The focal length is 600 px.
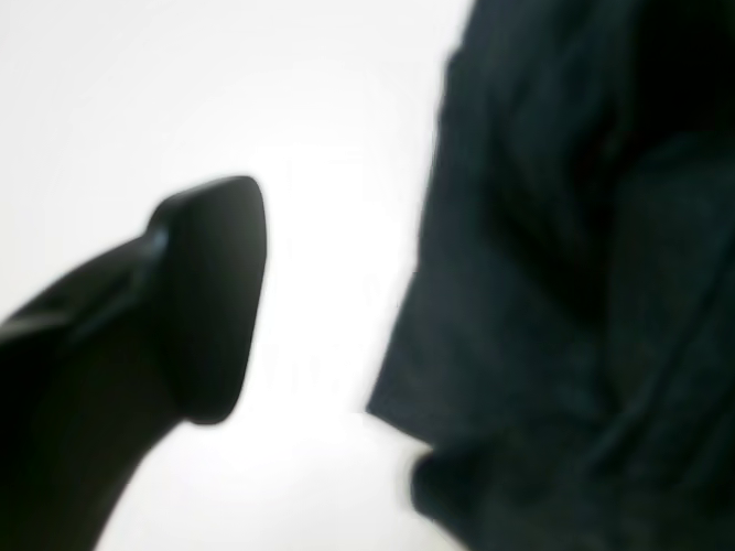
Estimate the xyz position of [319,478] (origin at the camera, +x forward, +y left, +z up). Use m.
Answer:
(0.200, 0.015, -0.066)

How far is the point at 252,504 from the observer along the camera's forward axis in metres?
0.212

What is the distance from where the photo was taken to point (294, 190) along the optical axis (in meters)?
0.191

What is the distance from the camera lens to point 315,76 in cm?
18.4

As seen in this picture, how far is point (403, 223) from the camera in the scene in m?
0.177

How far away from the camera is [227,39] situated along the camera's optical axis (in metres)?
0.195

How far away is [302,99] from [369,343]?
3.06 inches

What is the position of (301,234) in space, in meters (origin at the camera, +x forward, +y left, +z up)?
(0.193, 0.020, 0.013)

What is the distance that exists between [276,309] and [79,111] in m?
0.101

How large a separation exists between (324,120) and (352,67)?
0.018 m

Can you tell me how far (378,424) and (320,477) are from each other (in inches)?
1.13

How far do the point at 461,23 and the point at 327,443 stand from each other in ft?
0.440

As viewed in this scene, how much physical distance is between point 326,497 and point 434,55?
14.2 cm

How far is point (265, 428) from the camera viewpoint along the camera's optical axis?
0.676 feet

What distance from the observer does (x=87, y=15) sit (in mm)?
217

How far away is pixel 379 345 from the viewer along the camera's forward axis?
185mm

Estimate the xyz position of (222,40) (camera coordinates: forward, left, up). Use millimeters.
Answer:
(196, 46, 75)

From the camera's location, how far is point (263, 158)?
195 mm
